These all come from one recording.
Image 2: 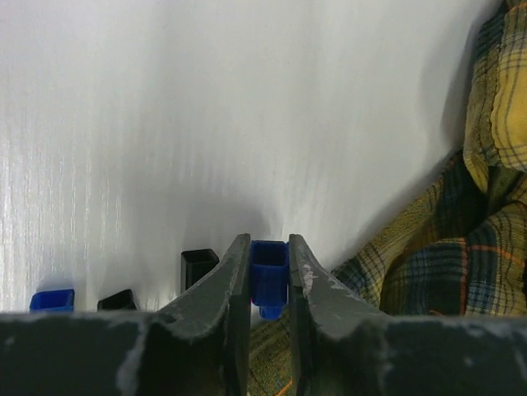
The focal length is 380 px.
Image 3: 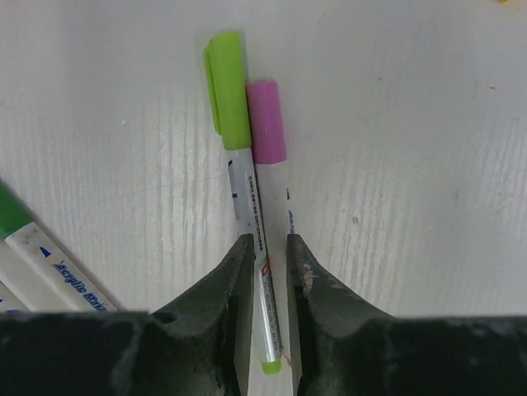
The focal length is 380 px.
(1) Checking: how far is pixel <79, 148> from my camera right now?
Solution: Around 15 centimeters
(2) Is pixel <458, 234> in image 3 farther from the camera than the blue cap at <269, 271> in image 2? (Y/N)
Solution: Y
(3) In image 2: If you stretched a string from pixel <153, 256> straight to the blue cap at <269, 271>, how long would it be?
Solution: Around 4 centimeters
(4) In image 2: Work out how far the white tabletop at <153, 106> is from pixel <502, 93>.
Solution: Around 13 centimeters
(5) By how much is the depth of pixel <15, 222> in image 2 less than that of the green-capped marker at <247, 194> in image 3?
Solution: 2 centimeters
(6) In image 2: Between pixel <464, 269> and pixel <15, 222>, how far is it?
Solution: Around 17 centimeters
